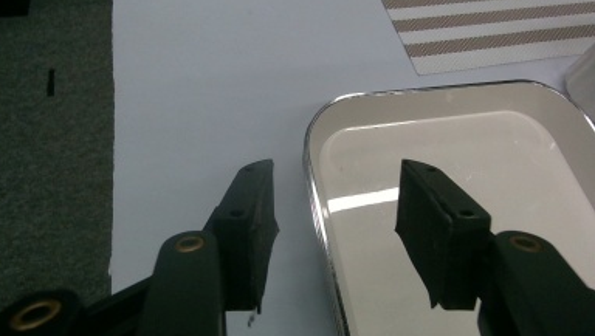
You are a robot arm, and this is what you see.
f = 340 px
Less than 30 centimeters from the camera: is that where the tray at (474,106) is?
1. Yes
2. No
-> 1. Yes
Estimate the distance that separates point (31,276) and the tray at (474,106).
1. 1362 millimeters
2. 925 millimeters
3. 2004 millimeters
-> 2. 925 millimeters
